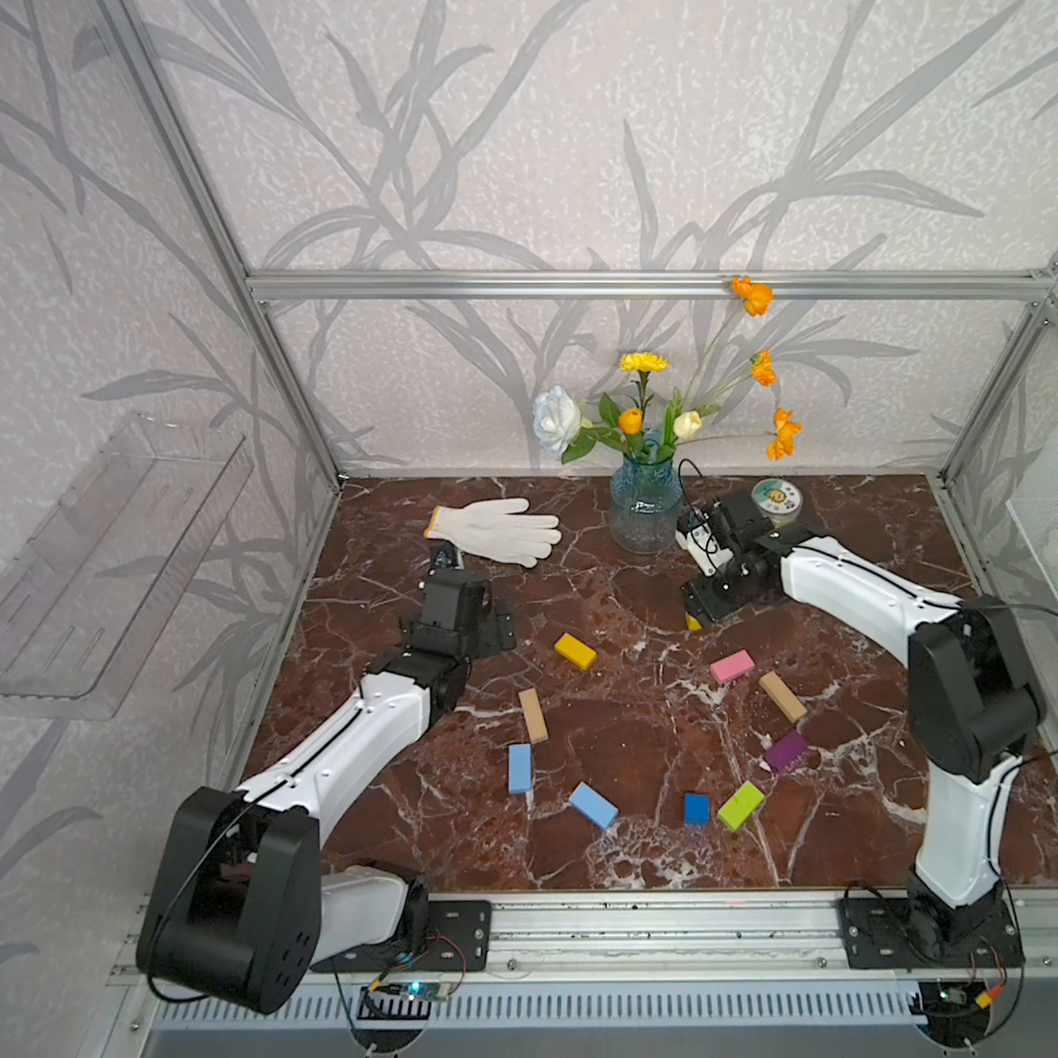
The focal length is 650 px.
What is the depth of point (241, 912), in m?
0.412
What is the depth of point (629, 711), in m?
0.936
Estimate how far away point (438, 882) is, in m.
0.796
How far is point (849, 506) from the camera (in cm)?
119.1
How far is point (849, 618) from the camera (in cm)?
62.4
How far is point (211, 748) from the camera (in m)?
0.911
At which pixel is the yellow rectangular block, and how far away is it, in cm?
(577, 654), 98.8 cm
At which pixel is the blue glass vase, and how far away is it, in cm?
(647, 499), 103.3 cm
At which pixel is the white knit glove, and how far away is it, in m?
(505, 530), 1.146 m
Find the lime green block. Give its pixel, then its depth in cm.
(746, 800), 84.7 cm
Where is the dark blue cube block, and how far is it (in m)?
(697, 808), 0.849 m
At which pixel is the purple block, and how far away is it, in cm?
(784, 754), 89.4 cm
